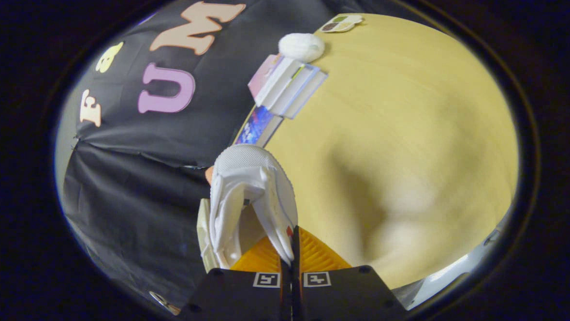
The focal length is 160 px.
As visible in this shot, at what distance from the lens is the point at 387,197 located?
7.31 inches

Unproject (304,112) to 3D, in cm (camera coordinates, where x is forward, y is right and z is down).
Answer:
(38.1, 4.9, -14.0)

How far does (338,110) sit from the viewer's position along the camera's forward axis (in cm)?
29.6

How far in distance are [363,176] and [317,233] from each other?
0.467ft

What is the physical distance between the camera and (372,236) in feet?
0.596

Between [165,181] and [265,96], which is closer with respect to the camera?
[265,96]

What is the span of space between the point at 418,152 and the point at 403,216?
103 millimetres

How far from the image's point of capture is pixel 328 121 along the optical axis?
31.4cm

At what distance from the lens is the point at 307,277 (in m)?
0.058

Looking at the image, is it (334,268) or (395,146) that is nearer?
(334,268)

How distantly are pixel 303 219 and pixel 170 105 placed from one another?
860mm

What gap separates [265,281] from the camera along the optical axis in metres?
0.056

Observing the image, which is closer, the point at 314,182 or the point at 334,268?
the point at 334,268

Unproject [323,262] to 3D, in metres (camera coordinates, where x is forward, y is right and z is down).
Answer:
(0.080, 0.024, 0.074)

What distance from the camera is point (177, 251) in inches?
20.37

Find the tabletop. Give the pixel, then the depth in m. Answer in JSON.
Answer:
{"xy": [403, 134], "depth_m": 0.184}

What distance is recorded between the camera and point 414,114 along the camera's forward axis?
0.170 m

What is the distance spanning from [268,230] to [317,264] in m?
0.043
